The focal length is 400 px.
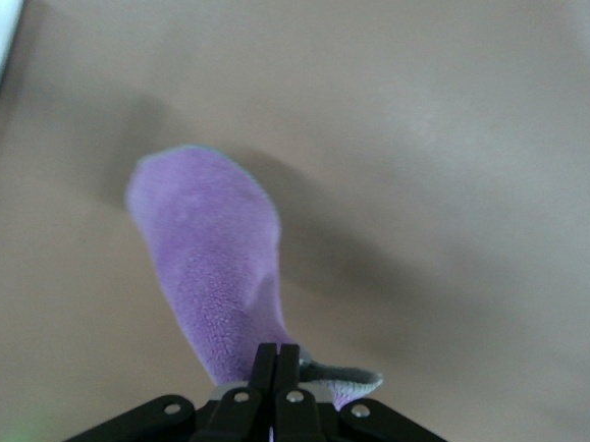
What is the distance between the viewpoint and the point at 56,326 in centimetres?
46.1

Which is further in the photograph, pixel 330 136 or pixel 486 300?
pixel 486 300

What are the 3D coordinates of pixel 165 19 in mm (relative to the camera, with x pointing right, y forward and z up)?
(-113, 350, 176)

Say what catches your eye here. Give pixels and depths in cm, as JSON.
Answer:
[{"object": "fuzzy purple towel", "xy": [213, 264], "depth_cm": 17.3}]

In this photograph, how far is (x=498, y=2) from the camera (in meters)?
0.371

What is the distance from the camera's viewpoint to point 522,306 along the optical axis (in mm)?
522

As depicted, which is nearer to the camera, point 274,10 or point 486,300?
point 274,10

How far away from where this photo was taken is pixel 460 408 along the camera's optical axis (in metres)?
0.590

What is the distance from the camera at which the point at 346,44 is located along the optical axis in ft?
1.223

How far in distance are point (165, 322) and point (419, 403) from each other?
1.268 ft

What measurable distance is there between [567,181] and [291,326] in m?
0.371

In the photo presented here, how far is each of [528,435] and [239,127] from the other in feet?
2.216

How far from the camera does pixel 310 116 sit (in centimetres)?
39.6

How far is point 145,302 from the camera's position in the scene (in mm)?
460

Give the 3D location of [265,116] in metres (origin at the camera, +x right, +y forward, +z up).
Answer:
(-0.029, 0.392, 0.102)

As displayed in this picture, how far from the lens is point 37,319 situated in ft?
1.493

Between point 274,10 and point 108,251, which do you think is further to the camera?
point 108,251

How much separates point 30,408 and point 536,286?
2.232ft
